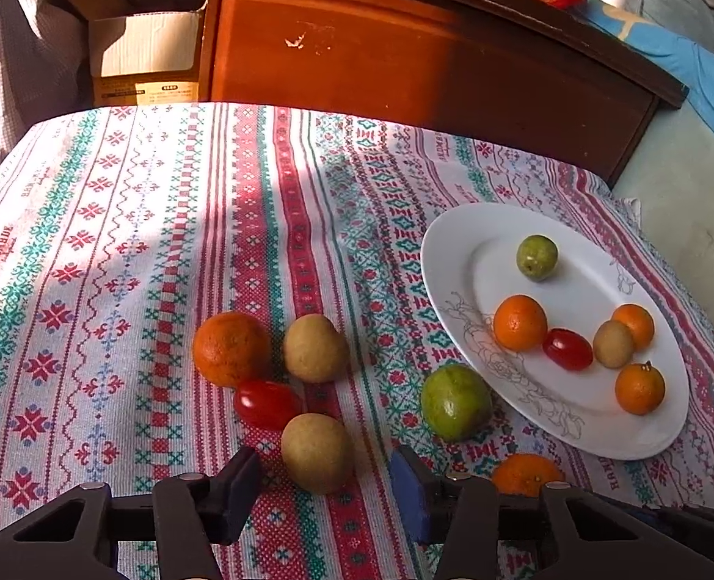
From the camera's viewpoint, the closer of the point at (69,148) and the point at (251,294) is the point at (251,294).
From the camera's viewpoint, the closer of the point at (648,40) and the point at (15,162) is the point at (15,162).
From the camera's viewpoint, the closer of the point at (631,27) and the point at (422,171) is the point at (422,171).
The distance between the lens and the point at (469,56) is 35.3 centimetres.
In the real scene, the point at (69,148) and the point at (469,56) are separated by 32.8 centimetres, point to point.
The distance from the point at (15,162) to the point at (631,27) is 67.0 centimetres.
